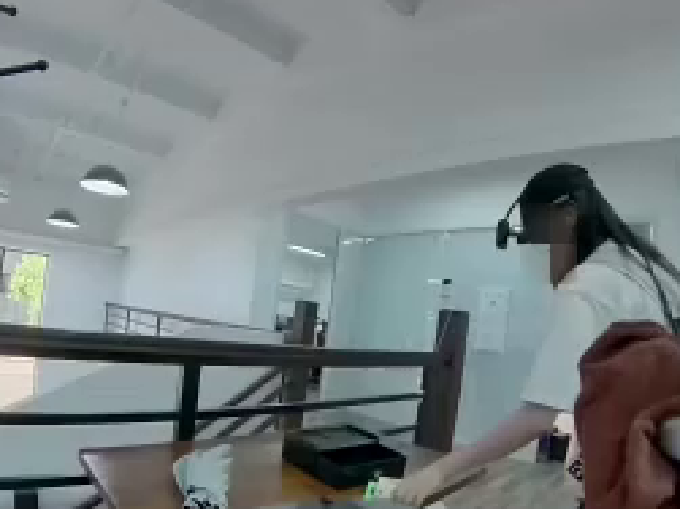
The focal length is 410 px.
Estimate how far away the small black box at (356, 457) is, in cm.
114.1
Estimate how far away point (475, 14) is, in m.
2.482
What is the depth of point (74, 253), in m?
5.683
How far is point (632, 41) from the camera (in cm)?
172.4
